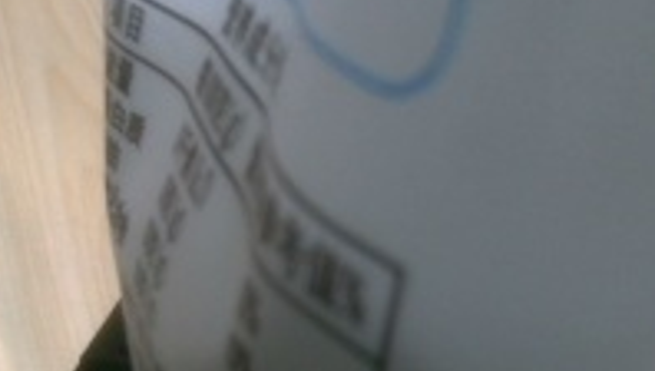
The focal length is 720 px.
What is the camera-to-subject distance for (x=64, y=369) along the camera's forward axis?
19.1cm

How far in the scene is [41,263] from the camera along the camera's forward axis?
21.4 cm

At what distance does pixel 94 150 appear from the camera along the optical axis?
0.266 m

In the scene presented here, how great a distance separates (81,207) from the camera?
240 millimetres

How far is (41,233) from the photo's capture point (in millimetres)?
221

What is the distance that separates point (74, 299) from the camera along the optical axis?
0.211m

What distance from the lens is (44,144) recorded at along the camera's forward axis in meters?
0.253
